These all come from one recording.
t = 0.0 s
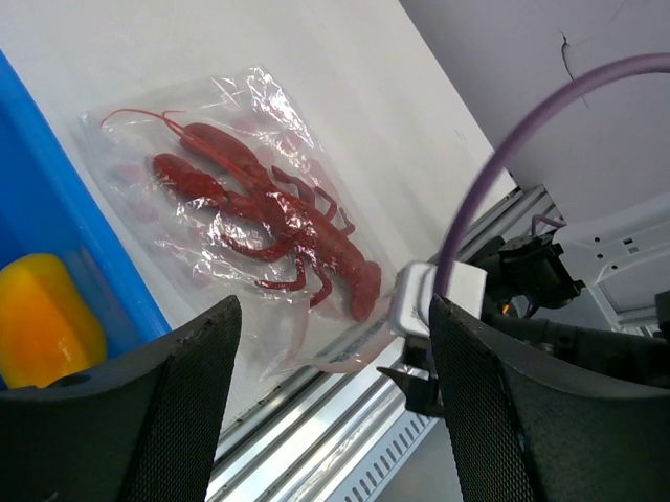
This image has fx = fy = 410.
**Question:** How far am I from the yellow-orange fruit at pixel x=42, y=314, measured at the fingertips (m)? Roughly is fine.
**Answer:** About 0.23 m.

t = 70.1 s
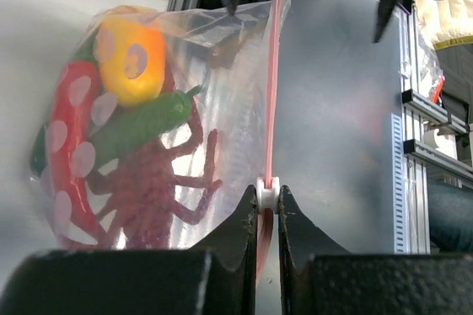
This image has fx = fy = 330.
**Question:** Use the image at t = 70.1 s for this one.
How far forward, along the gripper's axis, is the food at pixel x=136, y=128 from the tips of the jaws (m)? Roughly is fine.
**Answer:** About 0.11 m.

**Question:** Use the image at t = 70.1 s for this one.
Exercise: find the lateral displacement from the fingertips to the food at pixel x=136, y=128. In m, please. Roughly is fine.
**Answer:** Left: 0.11 m.

